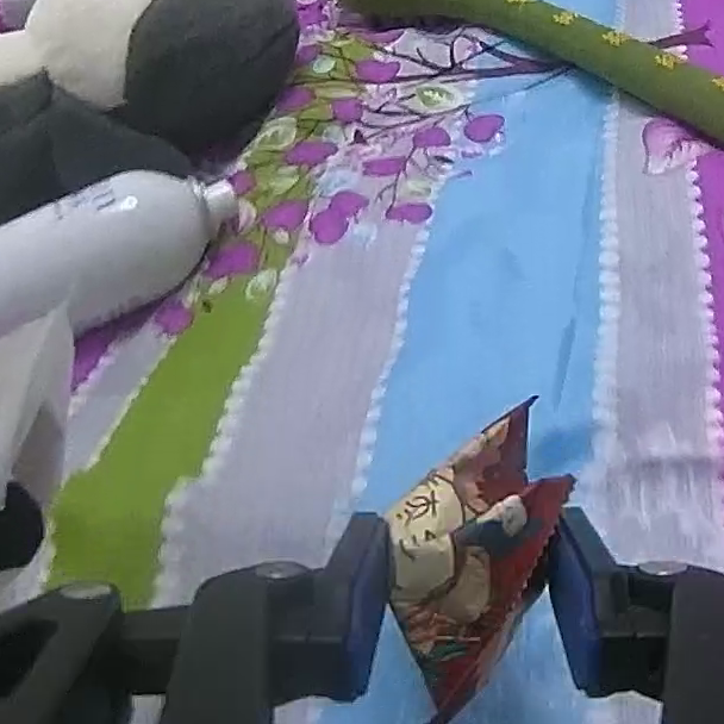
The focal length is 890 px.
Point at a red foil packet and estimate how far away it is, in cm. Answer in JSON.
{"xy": [476, 528], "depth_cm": 13.2}
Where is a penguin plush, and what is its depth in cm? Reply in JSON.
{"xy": [132, 64], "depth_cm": 39.4}
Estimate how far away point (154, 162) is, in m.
0.403
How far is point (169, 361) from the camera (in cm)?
34.2
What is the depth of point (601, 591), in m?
0.102
